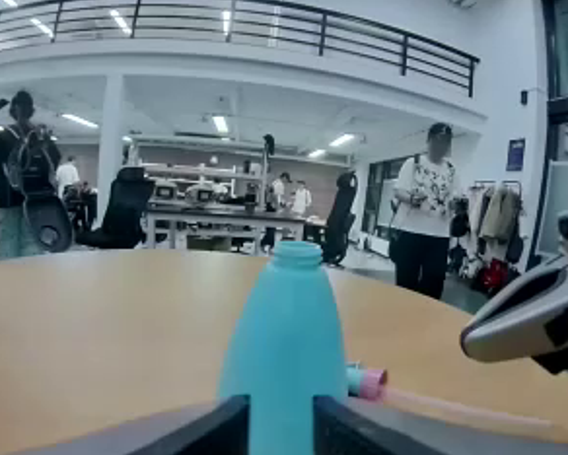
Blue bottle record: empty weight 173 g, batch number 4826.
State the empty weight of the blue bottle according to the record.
173 g
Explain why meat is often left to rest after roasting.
Resting lets the juices settle back through the meat, so less is lost when it is sliced.
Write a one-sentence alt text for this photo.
A gripper faces a light blue bottle on a wooden table in a workshop-like room with people in the background.
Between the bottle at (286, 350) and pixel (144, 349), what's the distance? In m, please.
0.20 meters
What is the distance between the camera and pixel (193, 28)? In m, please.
3.60 meters
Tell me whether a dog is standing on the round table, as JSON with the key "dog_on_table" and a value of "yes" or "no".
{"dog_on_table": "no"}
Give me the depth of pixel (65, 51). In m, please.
3.18 meters
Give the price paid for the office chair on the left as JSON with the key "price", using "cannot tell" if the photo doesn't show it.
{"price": "cannot tell"}
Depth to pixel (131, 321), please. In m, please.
0.32 meters
